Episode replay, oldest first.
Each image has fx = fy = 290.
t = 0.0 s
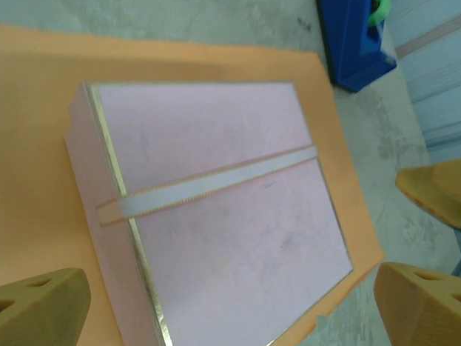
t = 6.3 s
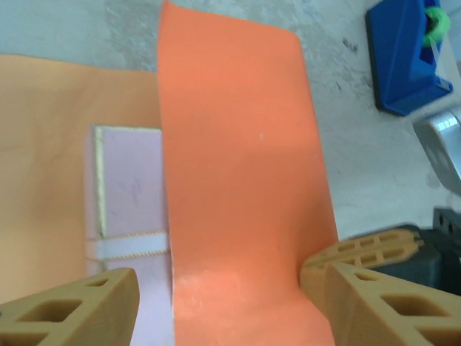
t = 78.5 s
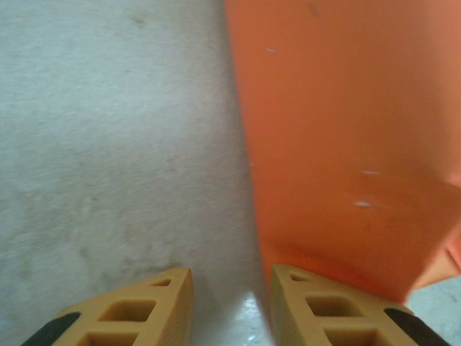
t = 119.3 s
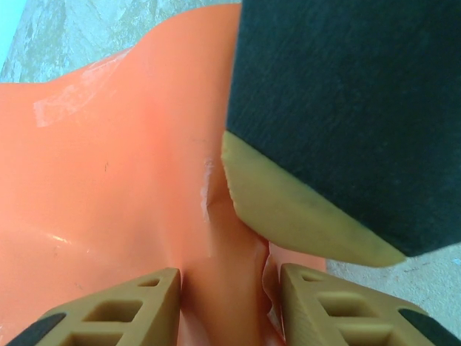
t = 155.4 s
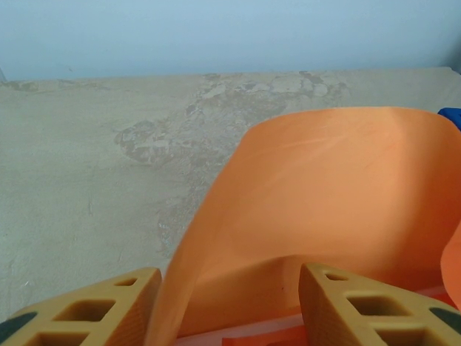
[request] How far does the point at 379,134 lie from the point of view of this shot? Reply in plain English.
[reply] It's roughly 7.8 cm from the lens.
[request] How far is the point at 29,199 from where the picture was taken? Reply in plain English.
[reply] Around 27.9 cm.
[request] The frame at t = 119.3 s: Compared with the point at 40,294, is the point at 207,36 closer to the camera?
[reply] Yes.
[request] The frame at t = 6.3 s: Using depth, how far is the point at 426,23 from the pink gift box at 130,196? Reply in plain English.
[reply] 40.7 cm or so.
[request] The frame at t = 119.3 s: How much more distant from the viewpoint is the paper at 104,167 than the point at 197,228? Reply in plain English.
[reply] Roughly 2.9 cm farther from the camera.
